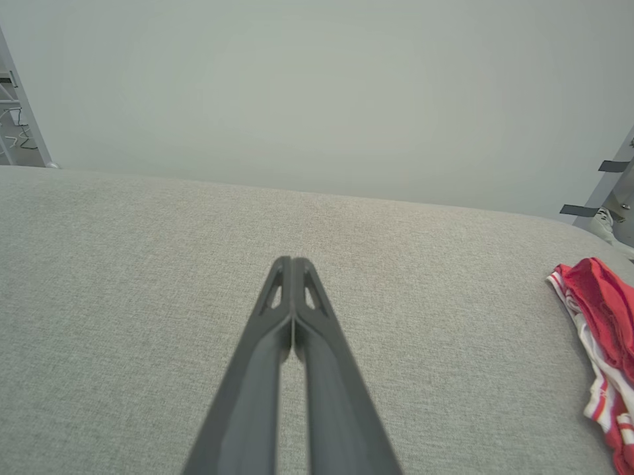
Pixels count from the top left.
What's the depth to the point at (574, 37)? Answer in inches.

Somewhere near 19.8 in.

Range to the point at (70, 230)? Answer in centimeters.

32.1 cm, roughly.

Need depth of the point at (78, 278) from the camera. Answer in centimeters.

Roughly 26.8 cm.

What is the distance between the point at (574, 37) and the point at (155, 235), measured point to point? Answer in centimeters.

I get 65.3 cm.

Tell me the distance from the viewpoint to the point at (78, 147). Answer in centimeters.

The point at (78, 147) sits about 70.6 cm away.

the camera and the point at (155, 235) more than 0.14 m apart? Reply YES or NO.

YES

